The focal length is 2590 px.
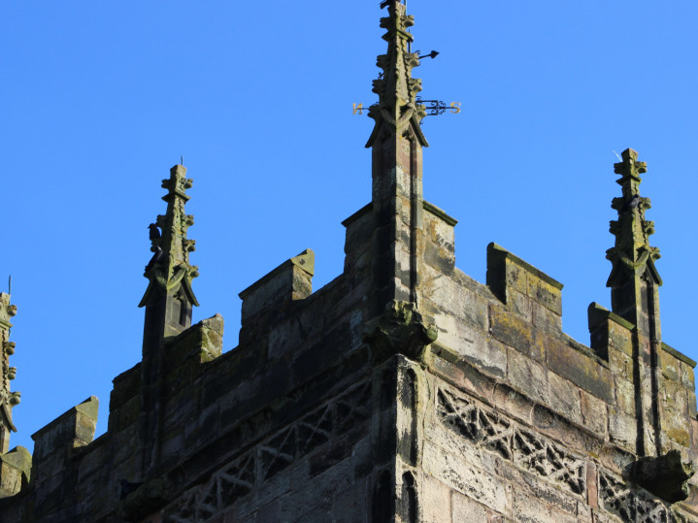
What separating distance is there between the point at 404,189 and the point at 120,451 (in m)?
4.19

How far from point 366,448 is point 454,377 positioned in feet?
3.90

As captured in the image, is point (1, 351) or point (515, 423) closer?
point (515, 423)

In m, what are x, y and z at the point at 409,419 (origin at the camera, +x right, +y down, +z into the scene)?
(0.52, 1.36, 22.35)

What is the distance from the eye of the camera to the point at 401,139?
945 inches

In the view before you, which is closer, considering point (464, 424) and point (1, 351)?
point (464, 424)

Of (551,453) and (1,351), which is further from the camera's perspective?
(1,351)

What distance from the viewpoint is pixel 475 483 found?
22.6 metres

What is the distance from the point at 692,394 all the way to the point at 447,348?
11.9ft

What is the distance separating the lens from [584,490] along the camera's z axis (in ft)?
77.9

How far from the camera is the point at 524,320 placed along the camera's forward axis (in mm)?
24238

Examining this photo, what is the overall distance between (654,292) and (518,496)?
3568 mm

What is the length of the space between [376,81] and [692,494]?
16.3 ft

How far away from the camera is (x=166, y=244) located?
1047 inches

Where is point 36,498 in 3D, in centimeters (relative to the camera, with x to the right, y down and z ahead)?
(-320, 243, 2667)

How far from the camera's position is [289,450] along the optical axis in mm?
23407

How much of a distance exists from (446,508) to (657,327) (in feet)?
14.1

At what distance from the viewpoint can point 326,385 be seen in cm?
2335

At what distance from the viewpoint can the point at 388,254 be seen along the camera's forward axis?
23326 mm

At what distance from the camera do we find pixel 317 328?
2385 cm

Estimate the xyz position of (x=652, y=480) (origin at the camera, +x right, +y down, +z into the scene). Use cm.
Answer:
(284, 205, 2422)
